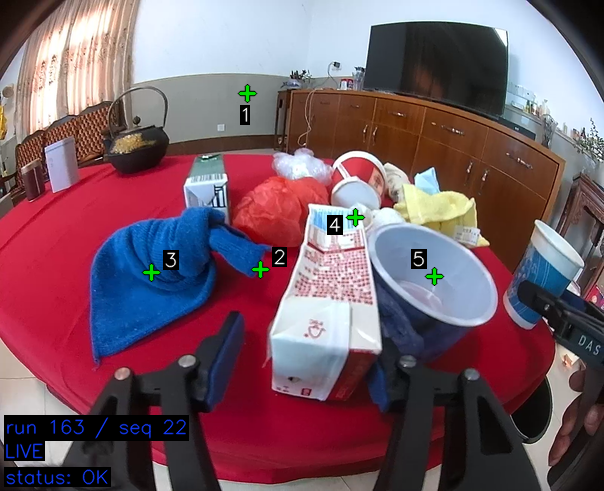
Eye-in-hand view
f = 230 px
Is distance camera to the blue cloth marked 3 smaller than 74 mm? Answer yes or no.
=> no
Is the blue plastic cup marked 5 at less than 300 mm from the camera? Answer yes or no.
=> yes
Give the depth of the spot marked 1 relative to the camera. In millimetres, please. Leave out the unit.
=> 2106
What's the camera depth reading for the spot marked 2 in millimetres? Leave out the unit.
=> 173
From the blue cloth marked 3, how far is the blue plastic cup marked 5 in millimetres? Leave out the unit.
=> 192
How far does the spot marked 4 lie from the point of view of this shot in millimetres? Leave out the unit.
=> 140
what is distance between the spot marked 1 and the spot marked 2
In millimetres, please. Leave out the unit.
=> 2743
